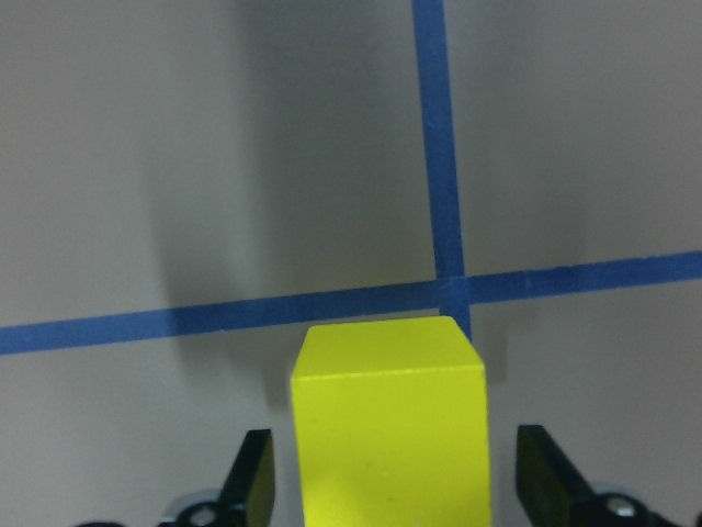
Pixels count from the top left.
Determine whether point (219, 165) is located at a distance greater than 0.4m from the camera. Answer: No.
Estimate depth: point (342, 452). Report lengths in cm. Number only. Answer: 13.2
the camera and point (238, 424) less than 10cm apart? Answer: No.
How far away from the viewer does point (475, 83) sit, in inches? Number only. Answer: 6.5
